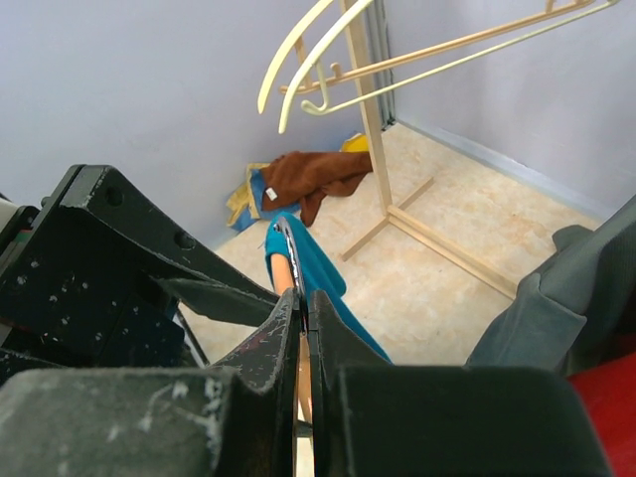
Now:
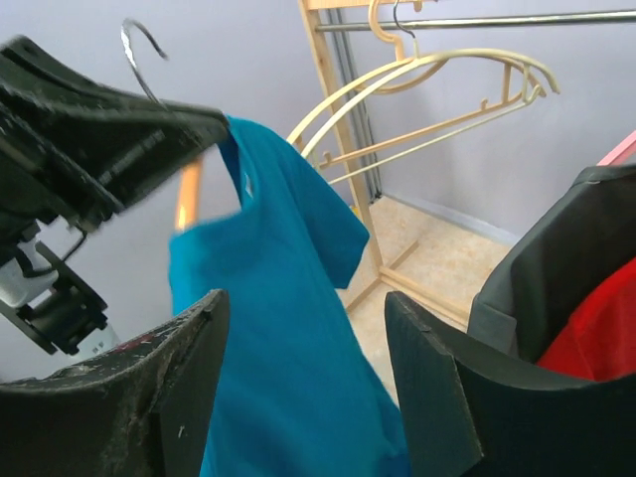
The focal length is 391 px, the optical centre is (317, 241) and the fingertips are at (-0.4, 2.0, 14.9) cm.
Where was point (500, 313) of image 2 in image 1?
[568, 311]
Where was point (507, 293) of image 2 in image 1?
[584, 288]
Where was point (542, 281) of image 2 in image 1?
[633, 269]
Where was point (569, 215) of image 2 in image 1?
out of view
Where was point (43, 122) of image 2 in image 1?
out of view
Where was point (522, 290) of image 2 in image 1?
[604, 284]
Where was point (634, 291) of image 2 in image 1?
out of view
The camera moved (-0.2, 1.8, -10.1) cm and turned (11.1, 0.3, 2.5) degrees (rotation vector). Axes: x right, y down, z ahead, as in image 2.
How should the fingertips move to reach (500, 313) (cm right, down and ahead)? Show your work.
Same point in image 1: (568, 311)
Lens distortion: small
Without the rotation = (568, 311) rotated by (-11.1, -0.3, -2.5) degrees = (583, 381)
Shift in x = 583 - 500 = 83 px
Pixels from centre = 583 - 317 = 266 px
Depth = (focal length * move right - pixels from centre * move ahead) / shift = (391 * (-0.2) - 266 * (-10.1)) / 83 = (-78.2 - (-2686.6)) / 83 = 2608.4 / 83 = 31.4 cm
Right of the camera = (x - centre x) * depth / focal length = (500 - 317) * 31.4 / 391 = 14.7 cm
Down from the camera = (y - centre y) * depth / focal length = (313 - 241) * 31.4 / 391 = 5.8 cm
From the fingertips = (right, down, depth) - fingertips = (14.7, 5.8, 31.4) - (-0.4, 2.0, 14.9) = (15.1, 3.8, 16.5) cm
Would closing now pinch that exact spot? no
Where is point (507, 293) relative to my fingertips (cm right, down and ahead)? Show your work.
Same point in image 1: (584, 288)
Lens distortion: small
Without the rotation = (584, 288) rotated by (-11.1, -0.3, -2.5) degrees = (595, 355)
Shift in x = 595 - 507 = 88 px
Pixels from centre = 595 - 317 = 278 px
Depth = (focal length * move right - pixels from centre * move ahead) / shift = (391 * (-0.2) - 278 * (-10.1)) / 88 = (-78.2 - (-2807.8)) / 88 = 2729.6 / 88 = 31.0 cm
Right of the camera ~ 15.2 cm
Down from the camera ~ 4.2 cm
From the fingertips = (right, down, depth) - fingertips = (15.2, 4.2, 31.0) - (-0.4, 2.0, 14.9) = (15.6, 2.2, 16.1) cm
Would closing now pinch that exact spot? no
